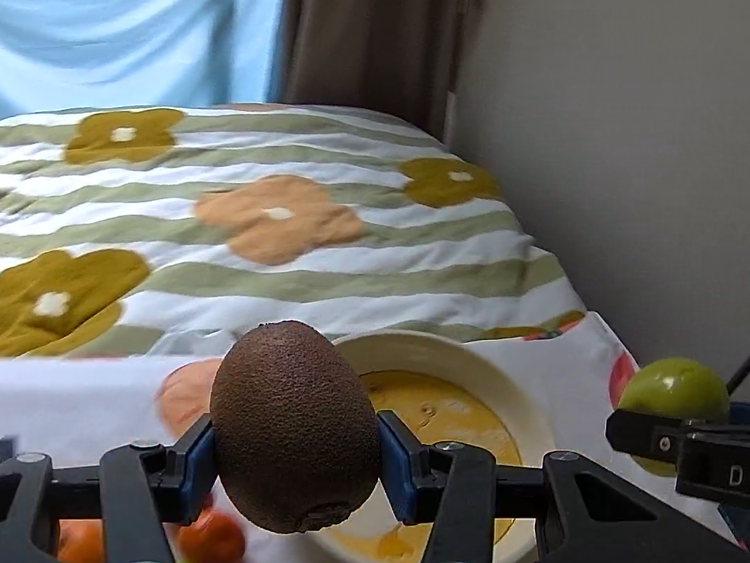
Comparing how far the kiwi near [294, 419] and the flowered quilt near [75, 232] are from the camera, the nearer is the kiwi.
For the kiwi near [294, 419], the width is 42 millimetres.
